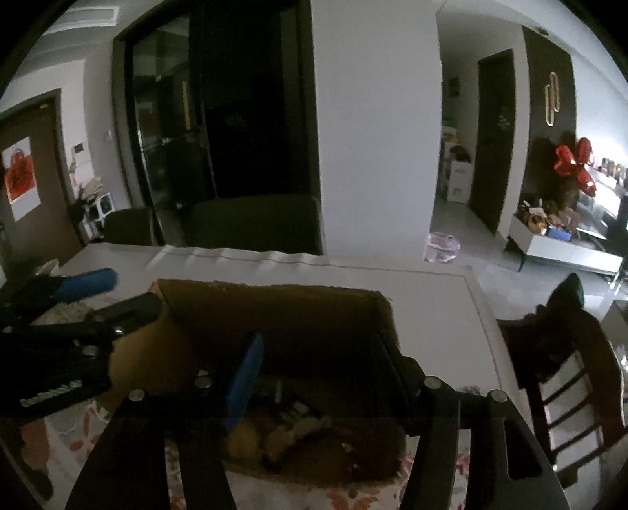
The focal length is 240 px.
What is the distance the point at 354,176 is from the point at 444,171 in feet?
8.03

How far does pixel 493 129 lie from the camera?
183.3cm

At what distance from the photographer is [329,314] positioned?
0.20 metres

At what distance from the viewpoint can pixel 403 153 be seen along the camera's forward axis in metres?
1.01

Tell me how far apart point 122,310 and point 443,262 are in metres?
1.61

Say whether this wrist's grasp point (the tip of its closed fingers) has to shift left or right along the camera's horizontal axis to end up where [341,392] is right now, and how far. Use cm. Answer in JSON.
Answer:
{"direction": "right", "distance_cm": 2.5}

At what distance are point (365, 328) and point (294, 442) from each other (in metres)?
0.14

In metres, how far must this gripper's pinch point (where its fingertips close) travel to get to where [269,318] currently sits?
0.10

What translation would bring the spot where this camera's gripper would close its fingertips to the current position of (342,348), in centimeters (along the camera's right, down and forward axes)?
(2.3, 4.0, 10.0)

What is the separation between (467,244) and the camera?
194.1cm

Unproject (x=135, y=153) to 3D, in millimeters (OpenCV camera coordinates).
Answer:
(-1385, -884, 1291)

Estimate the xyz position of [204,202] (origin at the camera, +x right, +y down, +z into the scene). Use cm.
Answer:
(-30.0, -18.0, 57.5)

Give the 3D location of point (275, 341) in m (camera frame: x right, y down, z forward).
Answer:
(-0.043, 0.072, 0.235)

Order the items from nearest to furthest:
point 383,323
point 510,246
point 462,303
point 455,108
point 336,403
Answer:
1. point 383,323
2. point 336,403
3. point 462,303
4. point 510,246
5. point 455,108

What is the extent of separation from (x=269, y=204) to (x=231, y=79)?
3.721 ft

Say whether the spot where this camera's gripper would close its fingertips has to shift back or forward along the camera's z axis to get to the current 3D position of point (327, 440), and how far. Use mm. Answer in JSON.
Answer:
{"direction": "forward", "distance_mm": 66}

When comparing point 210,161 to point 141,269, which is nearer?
point 141,269

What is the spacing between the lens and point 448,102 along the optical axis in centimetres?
271.0

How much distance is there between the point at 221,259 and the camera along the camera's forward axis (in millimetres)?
527

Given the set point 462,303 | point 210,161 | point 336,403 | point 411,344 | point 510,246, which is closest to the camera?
point 336,403

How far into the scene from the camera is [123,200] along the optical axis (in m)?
1.45

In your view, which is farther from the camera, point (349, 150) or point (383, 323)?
point (349, 150)

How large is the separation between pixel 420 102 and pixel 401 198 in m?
0.51

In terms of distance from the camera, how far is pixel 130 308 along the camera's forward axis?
98mm

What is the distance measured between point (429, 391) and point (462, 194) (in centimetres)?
341.8

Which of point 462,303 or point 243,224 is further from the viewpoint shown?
point 243,224

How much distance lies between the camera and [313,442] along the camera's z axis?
19.4cm
